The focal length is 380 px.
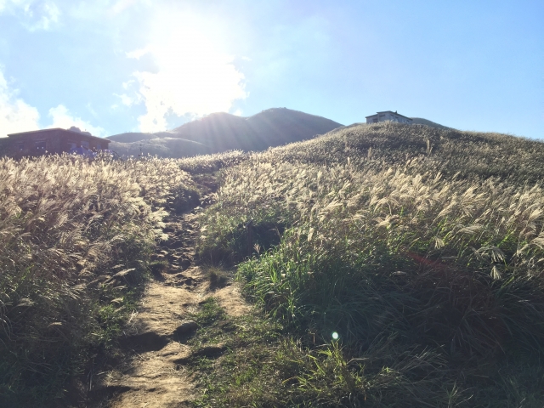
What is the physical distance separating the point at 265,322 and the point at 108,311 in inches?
84.1

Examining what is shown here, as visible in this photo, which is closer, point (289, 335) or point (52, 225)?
point (289, 335)

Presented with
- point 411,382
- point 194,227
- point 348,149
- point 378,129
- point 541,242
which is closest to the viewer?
point 411,382

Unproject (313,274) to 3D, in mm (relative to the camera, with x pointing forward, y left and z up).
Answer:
(5199, -570, -970)

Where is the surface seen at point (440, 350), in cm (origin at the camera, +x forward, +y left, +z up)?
(430, -193, -168)

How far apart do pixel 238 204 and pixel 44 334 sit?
6.70 metres

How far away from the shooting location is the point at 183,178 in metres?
16.6

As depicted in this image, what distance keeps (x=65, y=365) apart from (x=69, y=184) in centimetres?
420

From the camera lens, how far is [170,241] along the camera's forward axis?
9414mm

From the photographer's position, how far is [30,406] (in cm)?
344

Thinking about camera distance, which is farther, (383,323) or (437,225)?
(437,225)

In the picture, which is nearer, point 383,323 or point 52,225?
point 383,323

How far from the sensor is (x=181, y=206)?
13.3m

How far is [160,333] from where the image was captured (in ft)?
16.3

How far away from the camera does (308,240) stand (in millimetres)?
5324

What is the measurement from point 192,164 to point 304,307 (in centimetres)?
1845

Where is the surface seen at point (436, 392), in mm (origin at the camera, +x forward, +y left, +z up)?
(3627, -1587, -1817)

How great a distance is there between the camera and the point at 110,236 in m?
6.91

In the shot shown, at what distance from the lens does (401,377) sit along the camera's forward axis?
3.66 metres

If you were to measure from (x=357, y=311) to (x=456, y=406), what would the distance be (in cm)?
147

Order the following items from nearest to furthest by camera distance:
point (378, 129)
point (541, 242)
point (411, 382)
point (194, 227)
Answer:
point (411, 382) < point (541, 242) < point (194, 227) < point (378, 129)

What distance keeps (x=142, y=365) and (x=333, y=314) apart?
7.73 ft

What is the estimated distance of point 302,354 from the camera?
416 cm
